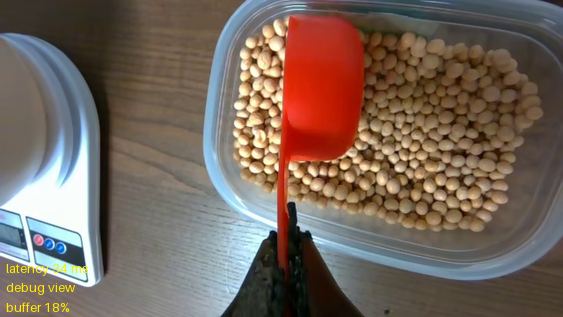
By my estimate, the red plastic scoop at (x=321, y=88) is 10 cm from the camera.
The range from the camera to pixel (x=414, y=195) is 15 cm.
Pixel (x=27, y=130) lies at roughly 19 cm from the camera.
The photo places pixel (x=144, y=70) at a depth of 23 cm.
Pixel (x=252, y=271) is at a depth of 7 cm.
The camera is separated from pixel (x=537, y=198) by 12 cm.
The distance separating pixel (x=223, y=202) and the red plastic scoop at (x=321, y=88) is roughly 16 cm.
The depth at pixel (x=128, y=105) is 24 cm.
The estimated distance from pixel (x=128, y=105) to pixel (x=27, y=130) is 7 cm.
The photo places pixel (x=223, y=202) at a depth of 23 cm.
